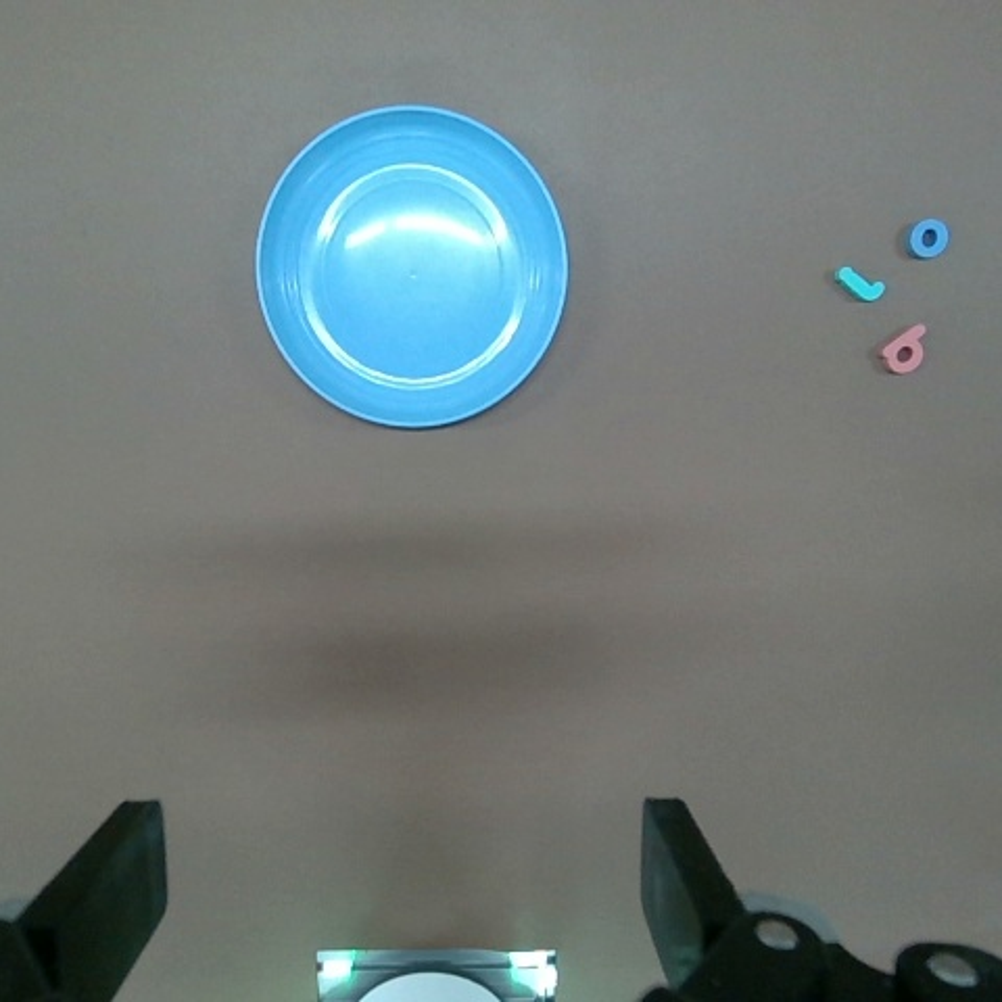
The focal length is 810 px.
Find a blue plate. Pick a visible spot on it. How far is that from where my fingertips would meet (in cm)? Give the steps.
Where the fingertips would meet: pixel (406, 815), depth ≈ 16.4 cm
Blue plate: pixel (412, 245), depth ≈ 53.1 cm
Ahead = object depth − fingertip depth = 53.1 − 16.4 = 36.7 cm
Right of the fingertips ≈ -1.9 cm
Down from the fingertips ≈ -23.6 cm
Straight-line distance = √(ahead² + right² + down²) = √(36.7² + (-1.9)² + (-23.6)²) = 43.7 cm
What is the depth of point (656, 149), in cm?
52.3
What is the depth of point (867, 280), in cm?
54.2
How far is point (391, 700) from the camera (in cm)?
60.2
